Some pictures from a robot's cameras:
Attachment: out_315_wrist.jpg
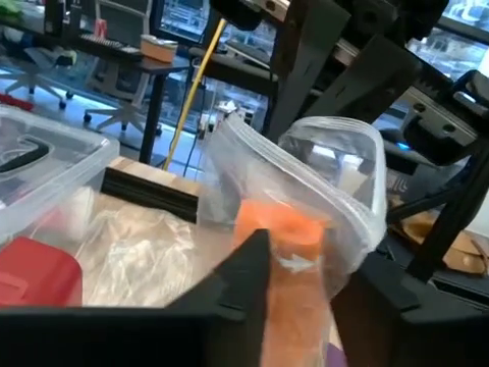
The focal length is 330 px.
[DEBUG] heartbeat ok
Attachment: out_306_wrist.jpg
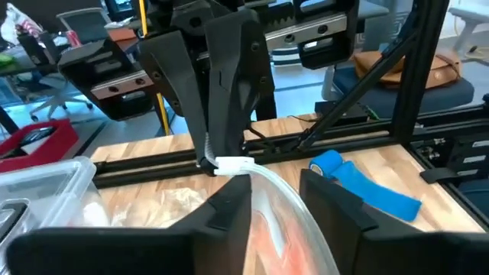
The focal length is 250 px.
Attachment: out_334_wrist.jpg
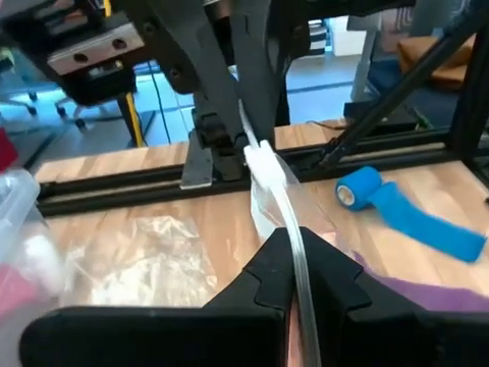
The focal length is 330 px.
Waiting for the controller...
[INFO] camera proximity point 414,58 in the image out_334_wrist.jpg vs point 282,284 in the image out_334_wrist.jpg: Point 282,284 in the image out_334_wrist.jpg
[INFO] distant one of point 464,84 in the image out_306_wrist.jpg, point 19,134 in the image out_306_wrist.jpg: Point 19,134 in the image out_306_wrist.jpg
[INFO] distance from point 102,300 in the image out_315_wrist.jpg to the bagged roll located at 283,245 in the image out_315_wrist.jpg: 365 mm
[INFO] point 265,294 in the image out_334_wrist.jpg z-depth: 63 mm
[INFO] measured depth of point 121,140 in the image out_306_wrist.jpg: 2228 mm
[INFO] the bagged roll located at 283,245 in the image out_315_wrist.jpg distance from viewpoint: 99 mm
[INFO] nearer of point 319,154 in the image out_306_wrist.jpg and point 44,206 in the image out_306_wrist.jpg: Point 44,206 in the image out_306_wrist.jpg
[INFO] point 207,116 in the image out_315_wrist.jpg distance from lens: 3480 mm
